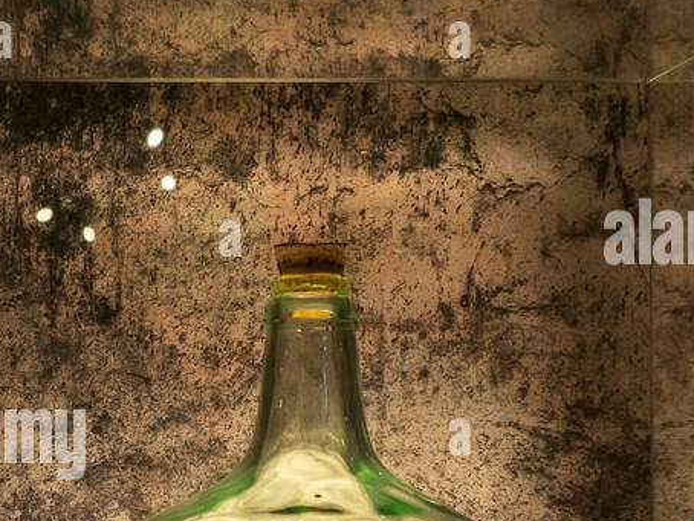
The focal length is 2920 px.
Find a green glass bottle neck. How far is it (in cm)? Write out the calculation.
Location: (312, 372)
Opposite edges: (309, 274), (314, 446)
Span in pixels = √((314 − 309)² + (446 − 274)²) = 172 px
Real span ≈ 10.8 cm
Distance from the camera = focal length × real span ÷ span in pixels = 2920 × 10.8 ÷ 172 = 183.3 cm
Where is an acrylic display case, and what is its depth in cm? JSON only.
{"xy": [460, 405], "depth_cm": 192.6}
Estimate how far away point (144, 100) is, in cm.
184.4
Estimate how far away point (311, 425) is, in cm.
182.5
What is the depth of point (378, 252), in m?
1.919
